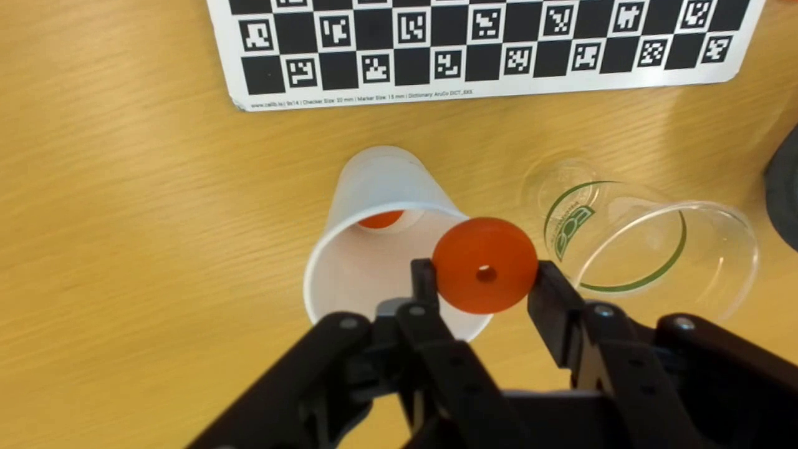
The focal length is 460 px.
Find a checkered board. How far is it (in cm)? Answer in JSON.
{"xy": [317, 53], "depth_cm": 24.1}
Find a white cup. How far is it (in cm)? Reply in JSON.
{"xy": [358, 264], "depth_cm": 26.9}
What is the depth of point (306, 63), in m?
0.243
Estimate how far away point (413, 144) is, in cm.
28.3
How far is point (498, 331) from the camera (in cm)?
37.3
